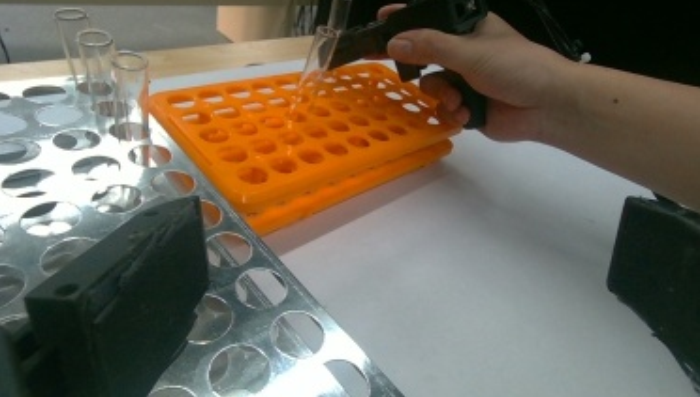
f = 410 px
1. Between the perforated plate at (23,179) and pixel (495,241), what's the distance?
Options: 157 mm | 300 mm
300 mm
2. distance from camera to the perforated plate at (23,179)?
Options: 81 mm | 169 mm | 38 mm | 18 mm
169 mm
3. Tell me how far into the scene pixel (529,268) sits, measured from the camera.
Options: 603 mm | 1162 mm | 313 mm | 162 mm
313 mm
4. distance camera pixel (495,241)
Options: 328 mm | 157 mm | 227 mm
328 mm
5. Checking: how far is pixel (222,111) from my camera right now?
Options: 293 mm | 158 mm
293 mm
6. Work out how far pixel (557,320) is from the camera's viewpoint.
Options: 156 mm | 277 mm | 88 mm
277 mm
